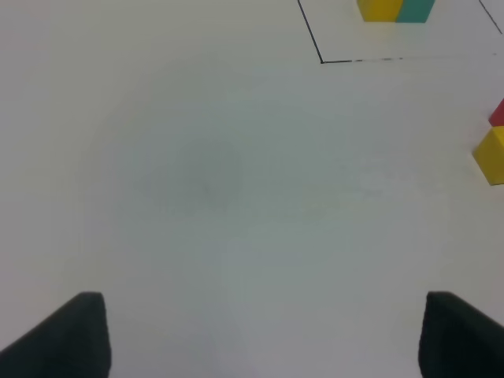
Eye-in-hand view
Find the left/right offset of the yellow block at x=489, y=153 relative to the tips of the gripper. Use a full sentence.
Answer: The side offset from the fingertips to the yellow block at x=489, y=153 works out to 209mm to the right.
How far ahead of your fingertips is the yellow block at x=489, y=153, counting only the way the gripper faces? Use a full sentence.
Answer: Depth-wise, along the approach, the yellow block at x=489, y=153 lies in front of the fingers by 311mm.
